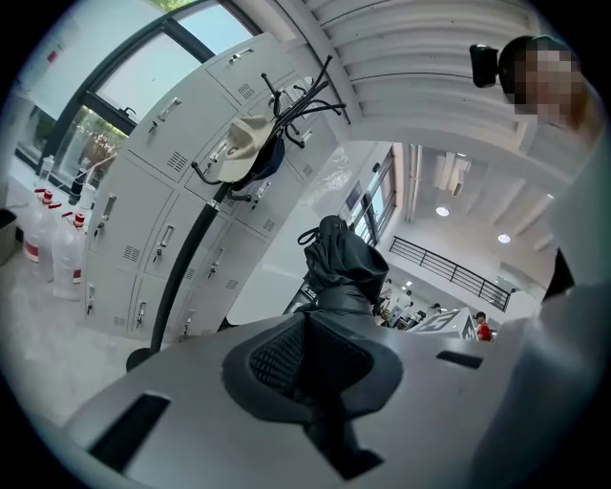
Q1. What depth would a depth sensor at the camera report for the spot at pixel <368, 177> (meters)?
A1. That's 2.34m.

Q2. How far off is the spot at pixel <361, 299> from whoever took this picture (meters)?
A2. 0.11m or so.

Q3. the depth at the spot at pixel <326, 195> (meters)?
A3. Somewhere near 1.32m.

